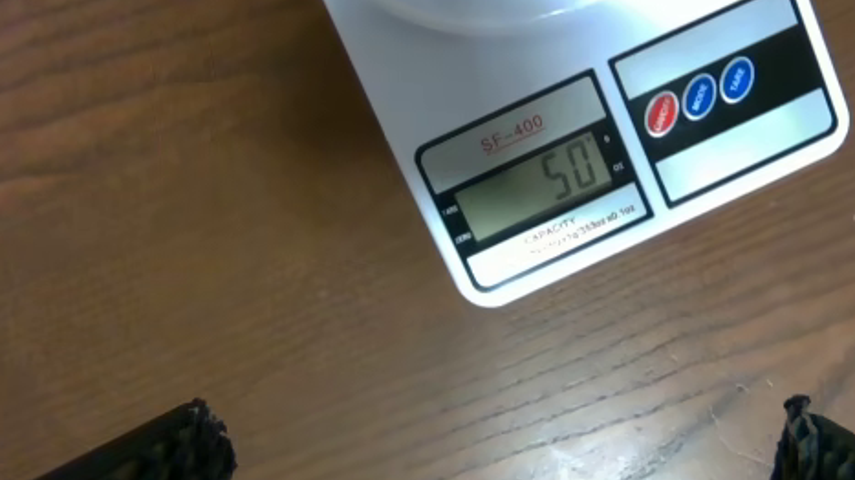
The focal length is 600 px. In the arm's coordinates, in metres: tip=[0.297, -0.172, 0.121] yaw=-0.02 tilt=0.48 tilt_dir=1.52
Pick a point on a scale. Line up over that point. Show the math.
Scale: at (555, 109)
Going straight down, the gripper lands at: (498, 334)
Error right in the picture ≈ 0.018 m
Error up in the picture ≈ 0.079 m
Picture right, in the arm's axes = (cos(yaw), sin(yaw)) = (cos(-0.02), sin(-0.02)) = (1.000, -0.020)
Picture up, in the arm's axes = (-sin(yaw), cos(yaw)) = (0.020, 1.000)
Move = error right × picture right + error up × picture up = 0.018 × (1.000, -0.020) + 0.079 × (0.020, 1.000) = (0.020, 0.079) m
Target = tip + move = (0.297, -0.172) + (0.020, 0.079) = (0.317, -0.093) m
Length of the move = √(0.020² + 0.079²) = 0.081 m
Lined up before the move (within 0.02 m)? 0.081 ≥ 0.02, so no
